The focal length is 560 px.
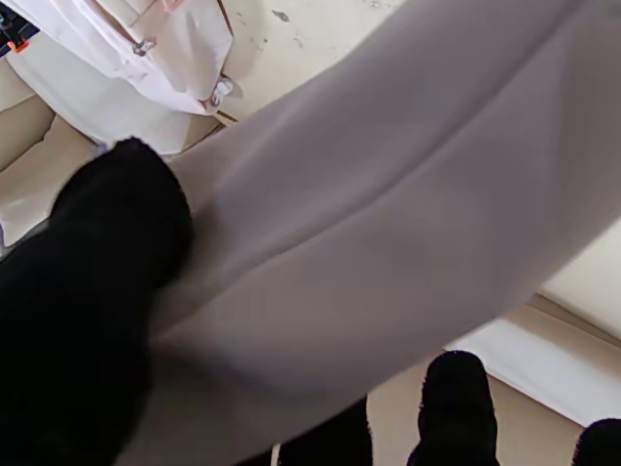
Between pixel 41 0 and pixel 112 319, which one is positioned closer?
pixel 112 319

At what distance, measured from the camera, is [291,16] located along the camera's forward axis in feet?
1.316

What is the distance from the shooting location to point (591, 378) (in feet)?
1.330

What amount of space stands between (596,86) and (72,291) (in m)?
0.083

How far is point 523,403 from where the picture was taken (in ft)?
1.377

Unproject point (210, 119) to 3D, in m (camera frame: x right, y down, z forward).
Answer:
(-0.143, -0.163, 0.812)

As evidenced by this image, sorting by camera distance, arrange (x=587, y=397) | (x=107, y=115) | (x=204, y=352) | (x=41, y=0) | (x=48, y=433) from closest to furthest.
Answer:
(x=48, y=433), (x=204, y=352), (x=587, y=397), (x=41, y=0), (x=107, y=115)

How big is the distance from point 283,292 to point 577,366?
15.47 inches

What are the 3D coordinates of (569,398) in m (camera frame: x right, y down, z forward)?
(0.193, 0.123, 0.405)

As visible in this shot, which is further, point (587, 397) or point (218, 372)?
point (587, 397)

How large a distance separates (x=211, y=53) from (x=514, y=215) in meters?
0.464

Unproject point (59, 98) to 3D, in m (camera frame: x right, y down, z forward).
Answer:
(-0.408, -0.219, 0.933)

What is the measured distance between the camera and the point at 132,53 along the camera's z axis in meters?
0.406

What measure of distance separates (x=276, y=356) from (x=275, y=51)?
422 millimetres

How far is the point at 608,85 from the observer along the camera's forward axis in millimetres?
89

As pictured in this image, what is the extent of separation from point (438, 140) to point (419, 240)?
1.6 centimetres

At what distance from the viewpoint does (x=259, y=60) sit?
1.724 feet

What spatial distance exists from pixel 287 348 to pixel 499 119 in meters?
0.050

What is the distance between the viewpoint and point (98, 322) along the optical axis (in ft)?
0.219

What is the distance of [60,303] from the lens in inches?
2.58

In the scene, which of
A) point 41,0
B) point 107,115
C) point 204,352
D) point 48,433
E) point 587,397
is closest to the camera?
point 48,433

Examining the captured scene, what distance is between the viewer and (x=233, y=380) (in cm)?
9.3
